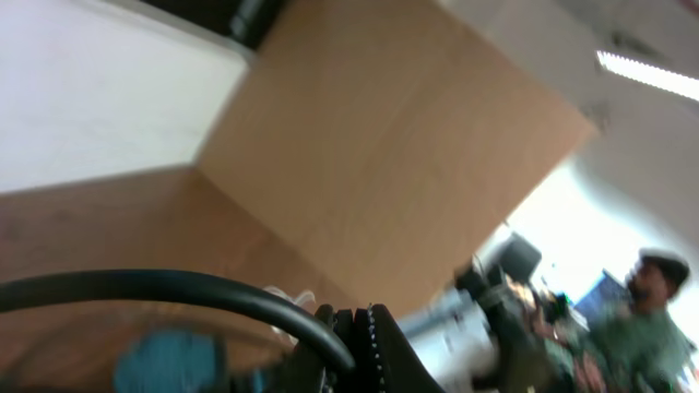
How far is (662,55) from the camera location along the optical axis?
2.70 m

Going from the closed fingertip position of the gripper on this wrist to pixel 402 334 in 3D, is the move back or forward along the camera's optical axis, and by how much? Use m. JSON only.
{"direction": "back", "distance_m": 0.021}

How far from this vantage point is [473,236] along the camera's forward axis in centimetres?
95.2

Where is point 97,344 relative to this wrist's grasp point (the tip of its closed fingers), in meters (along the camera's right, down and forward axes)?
(-0.362, 0.178, 0.406)

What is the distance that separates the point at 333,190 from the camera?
1.01m

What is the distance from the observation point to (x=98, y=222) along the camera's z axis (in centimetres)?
67.9

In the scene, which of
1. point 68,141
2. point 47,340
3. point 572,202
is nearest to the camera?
point 47,340

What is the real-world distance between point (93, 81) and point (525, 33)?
11.019ft

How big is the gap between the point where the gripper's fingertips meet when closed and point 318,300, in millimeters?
876

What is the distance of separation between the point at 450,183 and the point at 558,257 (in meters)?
3.07

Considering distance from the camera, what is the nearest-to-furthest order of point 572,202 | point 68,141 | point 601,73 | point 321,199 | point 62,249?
point 62,249
point 68,141
point 321,199
point 601,73
point 572,202

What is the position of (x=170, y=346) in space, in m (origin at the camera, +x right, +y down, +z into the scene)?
(-0.122, 0.101, 0.237)

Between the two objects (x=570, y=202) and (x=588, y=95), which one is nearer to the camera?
(x=588, y=95)

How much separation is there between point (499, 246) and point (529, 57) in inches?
69.34

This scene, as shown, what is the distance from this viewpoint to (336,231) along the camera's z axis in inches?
40.53

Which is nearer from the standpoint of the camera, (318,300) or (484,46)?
(484,46)

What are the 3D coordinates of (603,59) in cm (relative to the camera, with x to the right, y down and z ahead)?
(212.4, -115.9, 296.3)

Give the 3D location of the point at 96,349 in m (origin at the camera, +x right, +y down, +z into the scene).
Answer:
(-0.360, 0.217, 0.495)

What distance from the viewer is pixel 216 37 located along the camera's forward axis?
84.6 cm

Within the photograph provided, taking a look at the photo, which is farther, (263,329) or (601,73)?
(601,73)

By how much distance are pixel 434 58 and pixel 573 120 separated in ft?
1.20

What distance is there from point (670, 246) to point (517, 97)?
343.5cm

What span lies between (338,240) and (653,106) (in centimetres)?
337.0

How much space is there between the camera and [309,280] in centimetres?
99.0

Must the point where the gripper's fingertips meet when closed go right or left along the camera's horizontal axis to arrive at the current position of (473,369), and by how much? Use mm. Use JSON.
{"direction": "right", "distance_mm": 107}

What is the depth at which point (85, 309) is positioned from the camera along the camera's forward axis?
530mm

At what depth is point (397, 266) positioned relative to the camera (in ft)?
3.32
